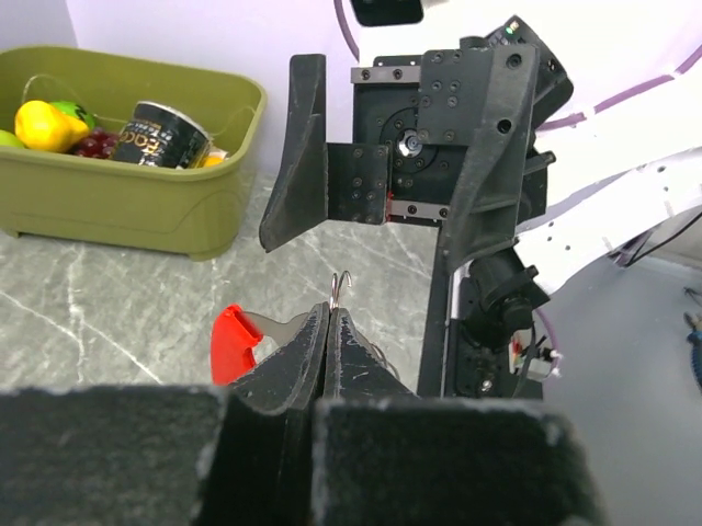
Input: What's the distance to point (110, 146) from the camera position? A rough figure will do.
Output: Around 61 cm.
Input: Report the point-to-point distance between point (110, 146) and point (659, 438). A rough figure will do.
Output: Around 82 cm.
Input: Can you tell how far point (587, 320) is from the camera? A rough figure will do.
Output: Around 64 cm.
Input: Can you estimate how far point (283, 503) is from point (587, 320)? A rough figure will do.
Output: Around 69 cm.
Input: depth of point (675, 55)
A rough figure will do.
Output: Around 59 cm.
